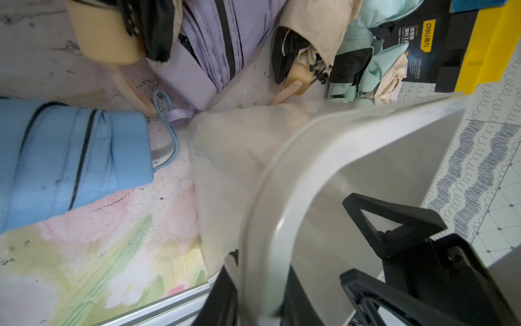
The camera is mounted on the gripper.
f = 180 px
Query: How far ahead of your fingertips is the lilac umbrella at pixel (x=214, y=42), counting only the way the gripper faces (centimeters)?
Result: 9.6 centimeters.
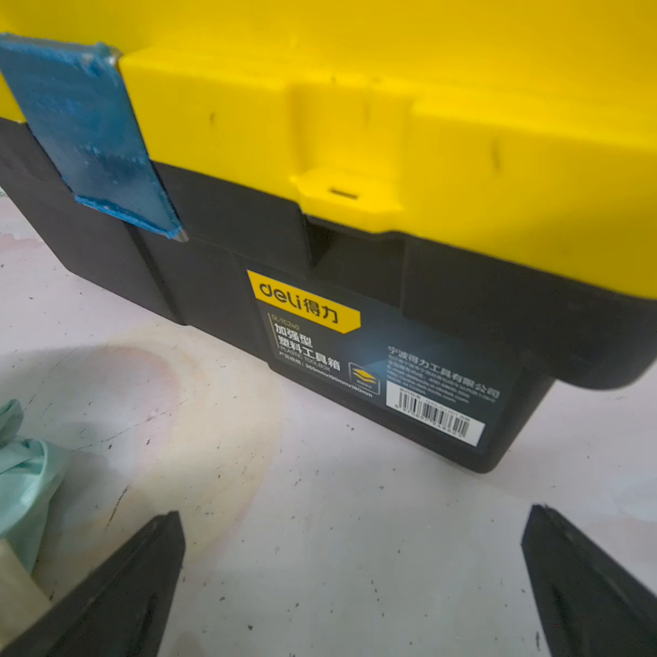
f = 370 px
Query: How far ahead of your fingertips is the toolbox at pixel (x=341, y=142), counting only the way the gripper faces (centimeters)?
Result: 2.7 centimeters.
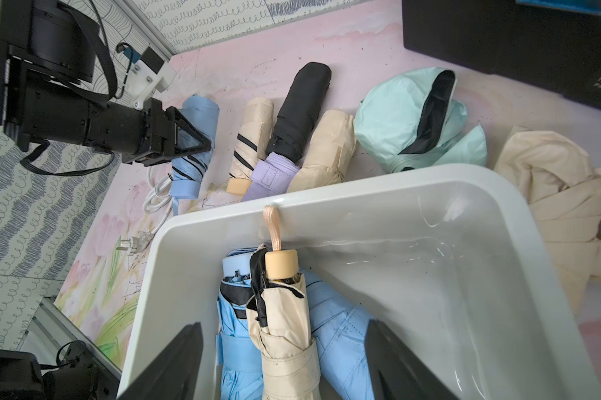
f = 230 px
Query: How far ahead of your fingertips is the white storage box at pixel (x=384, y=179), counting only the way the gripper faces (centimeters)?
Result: 8.8 centimeters.
